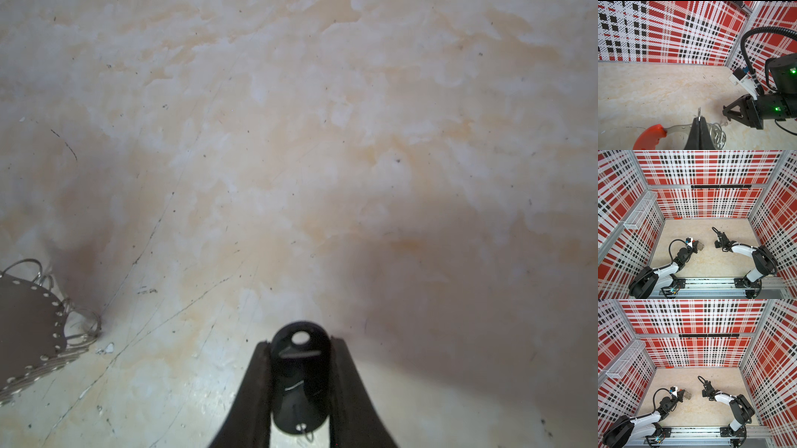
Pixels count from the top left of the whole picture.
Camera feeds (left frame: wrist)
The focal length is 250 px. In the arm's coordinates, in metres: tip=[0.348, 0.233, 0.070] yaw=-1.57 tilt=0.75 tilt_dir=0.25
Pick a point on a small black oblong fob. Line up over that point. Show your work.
Small black oblong fob: at (299, 382)
Spot straight below the gripper: (296, 362)
Offset right in the image ≈ 0.004 m
Offset up in the image ≈ -0.002 m
Image right, in the arm's axes = (cos(yaw), sin(yaw)) = (cos(-1.57), sin(-1.57)) = (0.001, -1.000)
Image up, in the arm's axes = (-sin(yaw), cos(yaw)) = (1.000, 0.001)
Move = offset right × image right + offset up × image up = 0.004 × (0.001, -1.000) + (-0.002) × (1.000, 0.001) = (-0.002, -0.004) m
Goal = tip + move = (0.348, 0.233) + (-0.002, -0.004) = (0.346, 0.229) m
Length of the move = √((-0.002)² + (-0.004)²) = 0.004 m
Lined up to begin with (within 0.02 m)? 0.004 < 0.02, so yes
